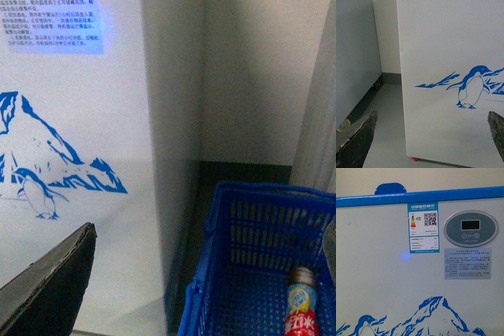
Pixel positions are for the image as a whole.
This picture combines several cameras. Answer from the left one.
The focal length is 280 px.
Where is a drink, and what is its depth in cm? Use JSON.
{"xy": [300, 301], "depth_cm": 58.7}
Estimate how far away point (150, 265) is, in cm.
40.8
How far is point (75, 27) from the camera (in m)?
0.241
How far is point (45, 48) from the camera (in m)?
0.253
